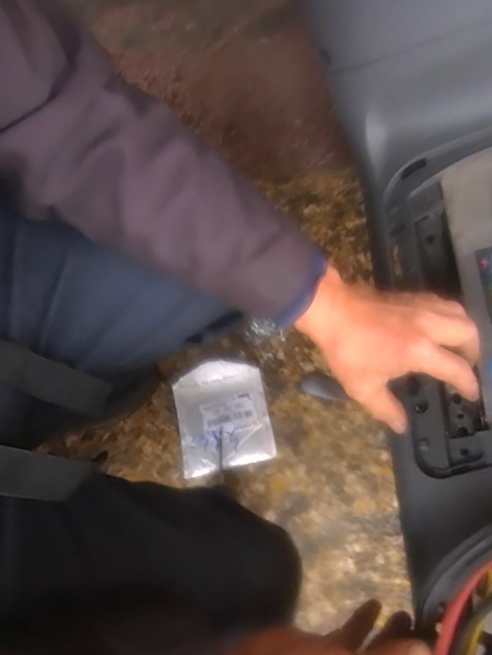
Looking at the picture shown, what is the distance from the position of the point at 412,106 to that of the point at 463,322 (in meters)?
0.257

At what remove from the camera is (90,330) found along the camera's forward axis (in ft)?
1.395

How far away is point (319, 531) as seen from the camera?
0.626m

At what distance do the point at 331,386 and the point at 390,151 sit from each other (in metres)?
0.335

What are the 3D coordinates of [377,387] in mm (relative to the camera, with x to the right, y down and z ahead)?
(104, 46, 365)

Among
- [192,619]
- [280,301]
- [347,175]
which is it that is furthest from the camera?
[347,175]

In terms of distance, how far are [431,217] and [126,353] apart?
32.7cm

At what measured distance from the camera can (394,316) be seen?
35.8 cm

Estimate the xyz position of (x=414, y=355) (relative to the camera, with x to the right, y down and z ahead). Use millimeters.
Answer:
(128, 21, 346)

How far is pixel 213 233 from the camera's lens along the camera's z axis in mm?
338

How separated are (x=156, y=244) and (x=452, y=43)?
0.368 meters

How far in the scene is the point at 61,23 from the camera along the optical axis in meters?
0.283

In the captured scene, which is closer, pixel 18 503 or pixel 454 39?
pixel 18 503

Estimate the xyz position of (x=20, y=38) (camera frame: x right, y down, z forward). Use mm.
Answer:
(-112, -147, 260)

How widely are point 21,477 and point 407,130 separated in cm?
47.0

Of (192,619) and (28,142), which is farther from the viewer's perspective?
(192,619)

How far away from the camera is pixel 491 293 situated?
1.343ft

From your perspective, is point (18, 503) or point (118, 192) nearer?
point (118, 192)

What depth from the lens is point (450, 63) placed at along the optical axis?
456mm

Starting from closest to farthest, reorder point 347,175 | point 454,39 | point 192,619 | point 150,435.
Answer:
1. point 192,619
2. point 454,39
3. point 150,435
4. point 347,175

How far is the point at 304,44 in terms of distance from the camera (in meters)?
1.069

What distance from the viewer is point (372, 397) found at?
37.1cm

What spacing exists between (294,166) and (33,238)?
61.0 centimetres
